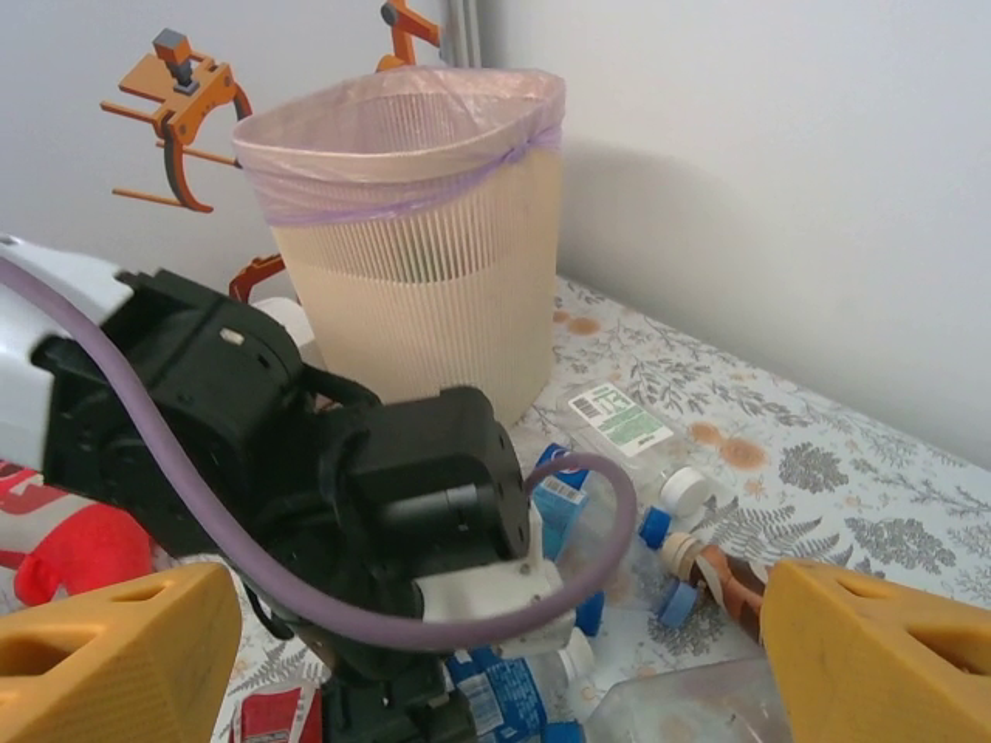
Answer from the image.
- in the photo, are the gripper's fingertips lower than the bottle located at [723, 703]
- No.
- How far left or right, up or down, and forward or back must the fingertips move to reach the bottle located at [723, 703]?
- 14.5 centimeters to the right, 29.2 centimeters down and 18.5 centimeters forward from the fingertips.
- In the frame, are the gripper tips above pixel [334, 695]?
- Yes.
